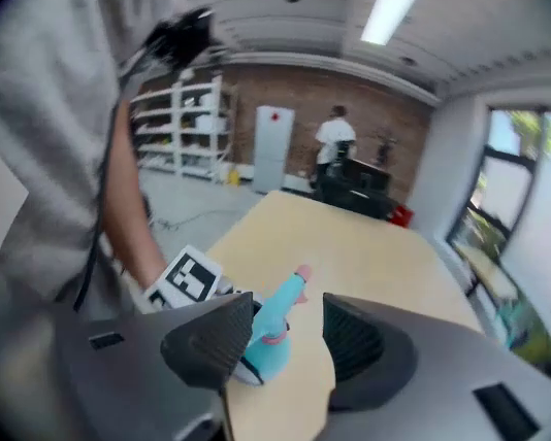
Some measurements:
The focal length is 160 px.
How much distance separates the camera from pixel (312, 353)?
0.24 metres.

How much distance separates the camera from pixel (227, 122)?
2.61 metres.

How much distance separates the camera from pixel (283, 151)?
2.45 metres.

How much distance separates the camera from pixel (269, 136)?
2.38 metres.

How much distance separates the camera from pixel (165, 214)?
1.72 metres.

